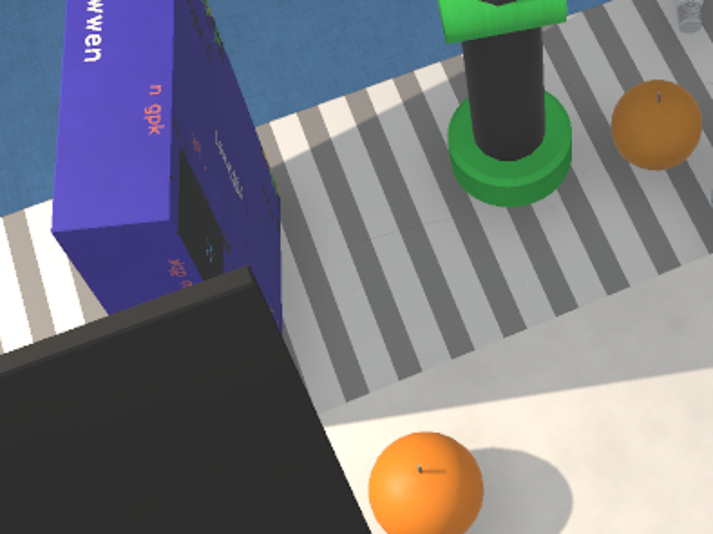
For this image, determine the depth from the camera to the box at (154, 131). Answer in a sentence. From the lens, the box at (154, 131) is about 67.9 centimeters away.
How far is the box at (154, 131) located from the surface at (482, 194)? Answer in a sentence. A straight line from the box at (154, 131) to the surface at (482, 194) would be 32.3 centimeters long.
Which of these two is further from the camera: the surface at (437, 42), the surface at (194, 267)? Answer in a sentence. Ranking the surface at (437, 42) and the surface at (194, 267) by depth, the farther comes out as the surface at (437, 42).
